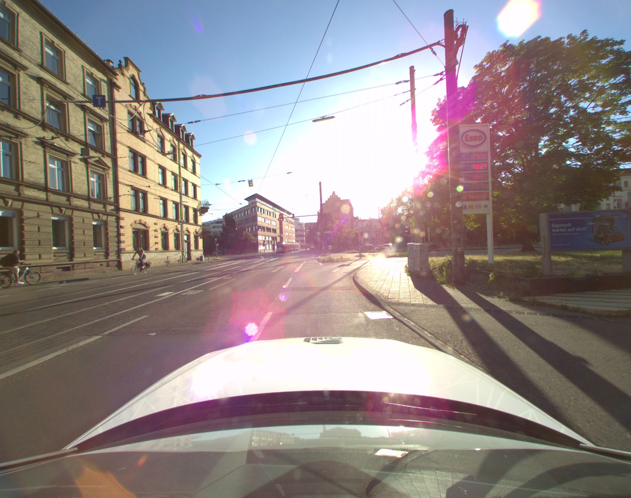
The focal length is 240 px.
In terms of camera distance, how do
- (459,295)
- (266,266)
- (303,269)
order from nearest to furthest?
1. (459,295)
2. (303,269)
3. (266,266)

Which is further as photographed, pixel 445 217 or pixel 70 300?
pixel 445 217

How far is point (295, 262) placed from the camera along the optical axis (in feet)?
78.9

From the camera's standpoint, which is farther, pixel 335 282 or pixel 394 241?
pixel 394 241

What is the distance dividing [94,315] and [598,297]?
36.0 feet

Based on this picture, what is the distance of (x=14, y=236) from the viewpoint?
15.6 metres

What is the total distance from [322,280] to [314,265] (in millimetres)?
8869

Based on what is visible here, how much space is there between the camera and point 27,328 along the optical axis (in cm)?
495

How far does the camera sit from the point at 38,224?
1343 centimetres

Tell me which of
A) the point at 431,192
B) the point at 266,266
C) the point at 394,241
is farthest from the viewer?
the point at 394,241

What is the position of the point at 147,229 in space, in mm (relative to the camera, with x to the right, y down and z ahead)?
(-16407, -1725, 22482)

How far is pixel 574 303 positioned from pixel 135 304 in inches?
409

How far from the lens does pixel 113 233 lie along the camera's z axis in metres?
18.7

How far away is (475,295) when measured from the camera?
19.7ft

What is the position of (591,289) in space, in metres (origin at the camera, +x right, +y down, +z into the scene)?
(6.10, 0.92, 5.30)

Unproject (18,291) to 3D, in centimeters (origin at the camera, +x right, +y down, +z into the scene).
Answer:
(-1365, 198, 1069)

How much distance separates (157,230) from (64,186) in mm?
9123

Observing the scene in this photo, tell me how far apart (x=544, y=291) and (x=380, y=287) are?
402cm

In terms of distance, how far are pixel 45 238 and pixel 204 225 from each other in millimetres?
20950

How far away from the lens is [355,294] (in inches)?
299

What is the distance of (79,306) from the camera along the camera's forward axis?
6759 millimetres

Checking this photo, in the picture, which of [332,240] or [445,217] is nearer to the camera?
[445,217]

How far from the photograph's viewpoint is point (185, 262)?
2898cm
